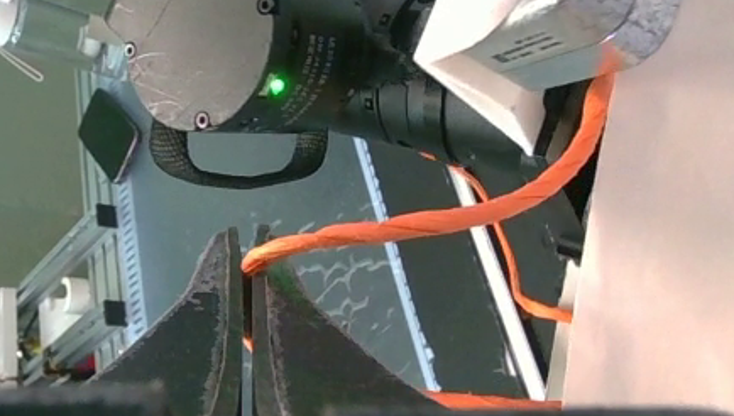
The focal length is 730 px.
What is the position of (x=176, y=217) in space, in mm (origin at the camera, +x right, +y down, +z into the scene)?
(-199, 10, 744)

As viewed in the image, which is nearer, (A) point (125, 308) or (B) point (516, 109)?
(B) point (516, 109)

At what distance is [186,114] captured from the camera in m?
0.201

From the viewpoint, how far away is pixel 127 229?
814 mm

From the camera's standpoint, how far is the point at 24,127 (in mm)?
1491

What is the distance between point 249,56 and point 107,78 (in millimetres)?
805

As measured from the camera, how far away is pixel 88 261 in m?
0.874

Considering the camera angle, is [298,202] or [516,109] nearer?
[516,109]

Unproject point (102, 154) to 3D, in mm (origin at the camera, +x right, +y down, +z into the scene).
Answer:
(-331, -66, 873)

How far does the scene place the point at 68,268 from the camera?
2.927ft

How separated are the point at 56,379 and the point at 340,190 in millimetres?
542

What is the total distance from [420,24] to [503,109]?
8.0 centimetres

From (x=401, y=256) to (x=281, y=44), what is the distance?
34.5cm

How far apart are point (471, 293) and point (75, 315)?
0.553 meters

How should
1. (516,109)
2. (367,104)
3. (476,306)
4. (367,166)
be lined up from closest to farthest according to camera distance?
(516,109)
(367,104)
(476,306)
(367,166)

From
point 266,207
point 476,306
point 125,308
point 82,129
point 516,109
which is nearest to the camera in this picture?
point 516,109

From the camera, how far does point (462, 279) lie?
0.488 m

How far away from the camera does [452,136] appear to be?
0.242 meters

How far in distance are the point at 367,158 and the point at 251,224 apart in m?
0.149

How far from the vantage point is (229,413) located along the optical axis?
6.4 centimetres

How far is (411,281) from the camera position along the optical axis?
0.516 m

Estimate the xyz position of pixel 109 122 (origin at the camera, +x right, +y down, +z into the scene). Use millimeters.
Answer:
(-323, -106, 874)

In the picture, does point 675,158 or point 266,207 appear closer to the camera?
point 675,158
